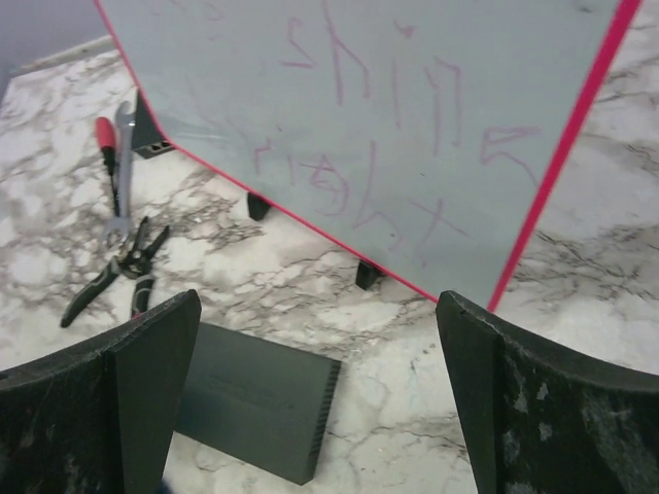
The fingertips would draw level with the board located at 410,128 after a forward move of 11.2 centimeters.
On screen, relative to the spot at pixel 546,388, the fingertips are higher.
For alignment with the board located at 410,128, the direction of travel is right.
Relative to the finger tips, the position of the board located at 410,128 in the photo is higher.
